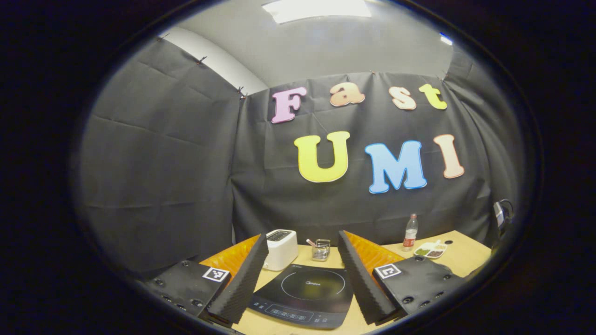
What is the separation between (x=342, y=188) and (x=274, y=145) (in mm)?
568

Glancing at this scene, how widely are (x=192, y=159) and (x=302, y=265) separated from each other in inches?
36.06

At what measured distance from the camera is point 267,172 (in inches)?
39.14

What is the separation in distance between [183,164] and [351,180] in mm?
1022

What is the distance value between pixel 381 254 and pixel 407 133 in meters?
0.959

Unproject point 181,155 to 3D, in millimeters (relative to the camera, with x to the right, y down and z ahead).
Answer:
(-716, -102, 704)

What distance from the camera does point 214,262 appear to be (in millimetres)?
79

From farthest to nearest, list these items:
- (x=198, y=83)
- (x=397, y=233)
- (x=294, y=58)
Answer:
1. (x=294, y=58)
2. (x=198, y=83)
3. (x=397, y=233)

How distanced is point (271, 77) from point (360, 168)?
281.8cm

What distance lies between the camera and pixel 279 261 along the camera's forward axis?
520 mm

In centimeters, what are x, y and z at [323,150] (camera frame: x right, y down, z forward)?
(15.7, -13.6, 90.9)

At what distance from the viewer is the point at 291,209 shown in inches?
35.19

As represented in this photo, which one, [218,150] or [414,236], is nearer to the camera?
[414,236]

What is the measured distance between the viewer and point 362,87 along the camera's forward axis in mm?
893

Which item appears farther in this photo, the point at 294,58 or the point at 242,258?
the point at 294,58

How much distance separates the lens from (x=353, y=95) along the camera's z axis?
35.74 inches

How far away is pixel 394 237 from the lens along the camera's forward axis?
0.643m

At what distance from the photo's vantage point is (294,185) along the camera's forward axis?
3.011 feet

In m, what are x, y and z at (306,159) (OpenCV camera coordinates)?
(0.050, -0.077, 0.924)

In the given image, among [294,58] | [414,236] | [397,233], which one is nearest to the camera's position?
[414,236]

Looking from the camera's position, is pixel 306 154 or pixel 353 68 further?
pixel 353 68

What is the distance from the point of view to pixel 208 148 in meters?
0.908

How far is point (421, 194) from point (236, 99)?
1786 mm
